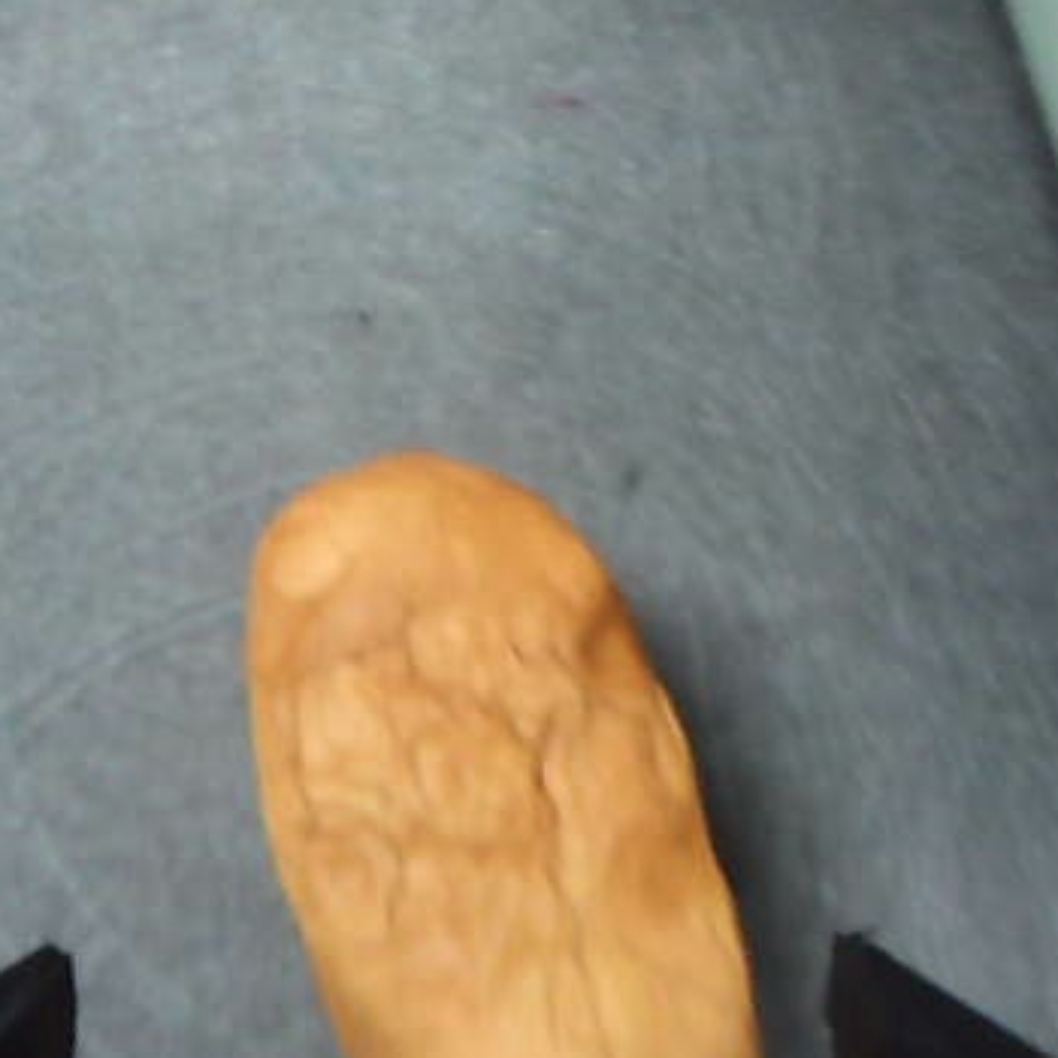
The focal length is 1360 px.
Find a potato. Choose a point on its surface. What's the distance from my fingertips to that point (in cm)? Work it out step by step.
Where the fingertips would meet: pixel (461, 987), depth ≈ 12.3 cm
Potato: pixel (503, 829), depth ≈ 15.1 cm
Ahead = object depth - fingertip depth = 15.1 - 12.3 = 2.8 cm
Right of the fingertips ≈ 0.5 cm
Down from the fingertips ≈ -1.1 cm
Straight-line distance = √(ahead² + right² + down²) = √(2.8² + 0.5² + (-1.1)²) = 3.0 cm
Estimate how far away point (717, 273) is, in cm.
22.0
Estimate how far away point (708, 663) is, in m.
0.203
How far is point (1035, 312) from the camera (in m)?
0.218
